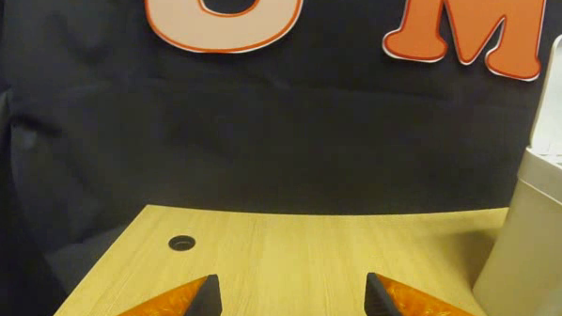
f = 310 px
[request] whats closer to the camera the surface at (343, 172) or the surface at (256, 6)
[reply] the surface at (256, 6)
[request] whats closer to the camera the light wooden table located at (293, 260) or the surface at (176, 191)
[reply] the light wooden table located at (293, 260)
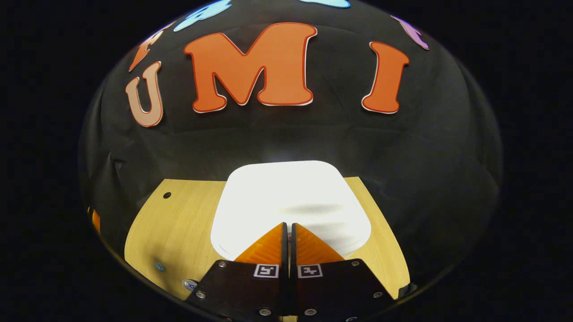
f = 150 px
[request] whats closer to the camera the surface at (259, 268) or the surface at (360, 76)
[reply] the surface at (259, 268)
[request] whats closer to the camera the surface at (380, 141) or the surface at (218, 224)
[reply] the surface at (218, 224)
